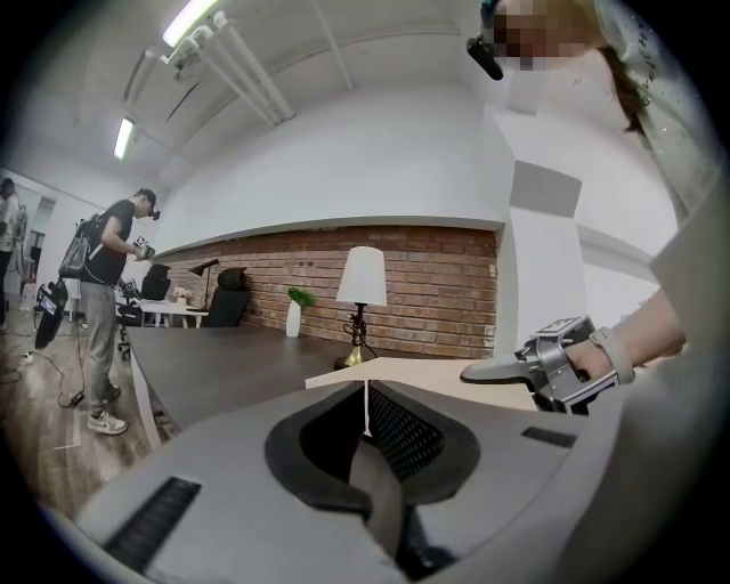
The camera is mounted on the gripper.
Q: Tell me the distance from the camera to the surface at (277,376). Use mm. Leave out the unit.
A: 402
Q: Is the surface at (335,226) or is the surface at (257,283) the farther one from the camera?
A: surface at (257,283)
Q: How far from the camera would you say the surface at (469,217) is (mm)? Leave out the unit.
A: 751
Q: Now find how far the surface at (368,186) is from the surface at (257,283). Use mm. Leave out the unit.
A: 1073
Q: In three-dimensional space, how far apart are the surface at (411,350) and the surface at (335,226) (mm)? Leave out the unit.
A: 857
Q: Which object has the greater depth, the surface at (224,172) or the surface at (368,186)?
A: surface at (224,172)
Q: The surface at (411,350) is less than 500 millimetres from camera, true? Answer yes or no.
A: no
